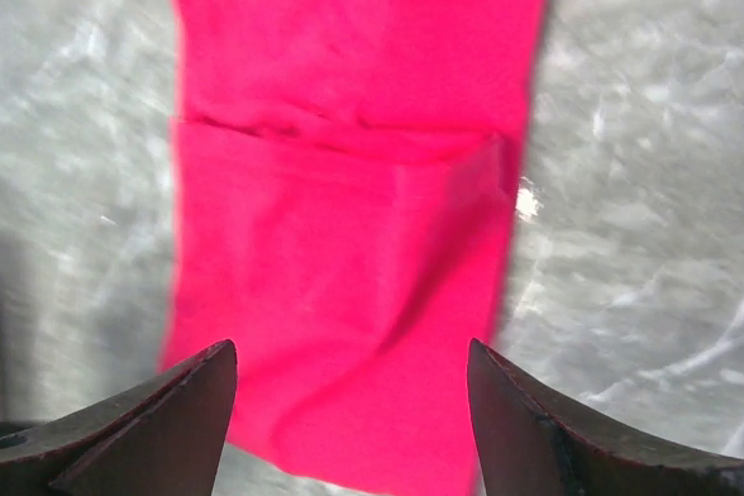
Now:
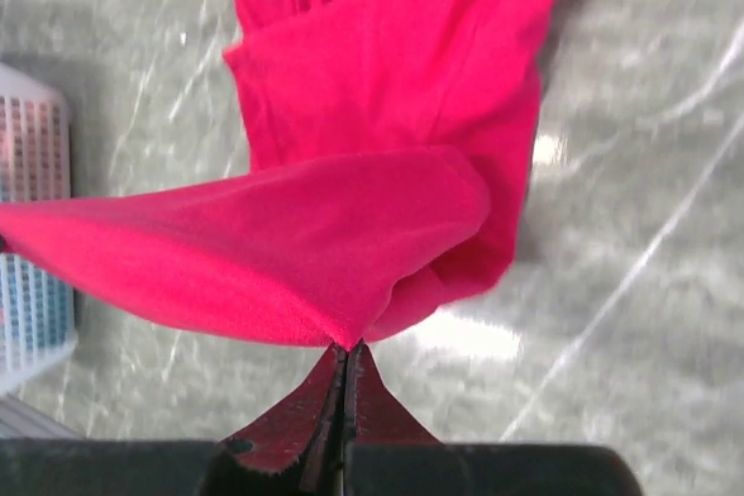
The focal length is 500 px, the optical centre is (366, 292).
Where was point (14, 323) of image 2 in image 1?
out of view
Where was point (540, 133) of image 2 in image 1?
hidden
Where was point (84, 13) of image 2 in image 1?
out of view
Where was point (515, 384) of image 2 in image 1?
out of view
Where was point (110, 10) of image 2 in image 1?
[26, 184]
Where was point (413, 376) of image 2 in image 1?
out of view
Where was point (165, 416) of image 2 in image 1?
out of view
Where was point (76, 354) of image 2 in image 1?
out of view
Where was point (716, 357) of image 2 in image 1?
out of view
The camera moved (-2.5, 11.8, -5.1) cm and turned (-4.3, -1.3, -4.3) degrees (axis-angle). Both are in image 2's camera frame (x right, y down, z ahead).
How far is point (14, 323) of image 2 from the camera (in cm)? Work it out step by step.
Match in image 1: out of view, so can't triangulate
Depth: about 46.6 cm
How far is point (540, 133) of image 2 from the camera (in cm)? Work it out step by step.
Match in image 1: hidden, so can't triangulate
Depth: about 28.4 cm
